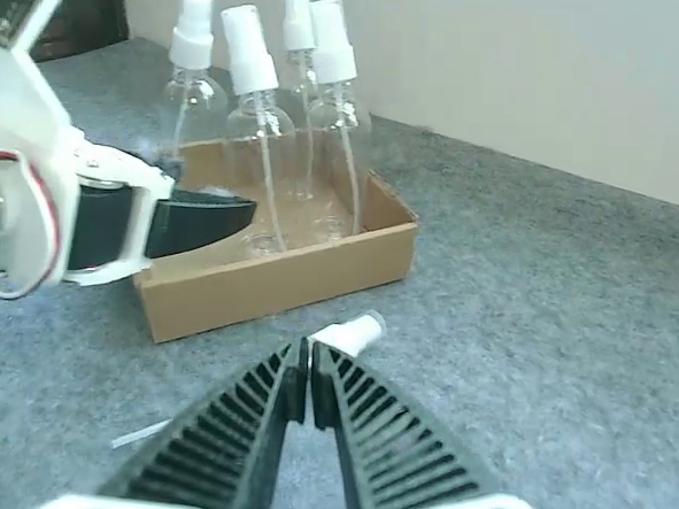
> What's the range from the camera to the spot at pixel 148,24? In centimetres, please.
67.3 cm
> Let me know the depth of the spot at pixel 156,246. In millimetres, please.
206 mm
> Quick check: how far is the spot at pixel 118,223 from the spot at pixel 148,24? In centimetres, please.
58.2 cm
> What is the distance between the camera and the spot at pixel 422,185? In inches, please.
16.2 in
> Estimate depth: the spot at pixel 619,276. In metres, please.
0.327 m
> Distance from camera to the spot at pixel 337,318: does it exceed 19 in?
nope
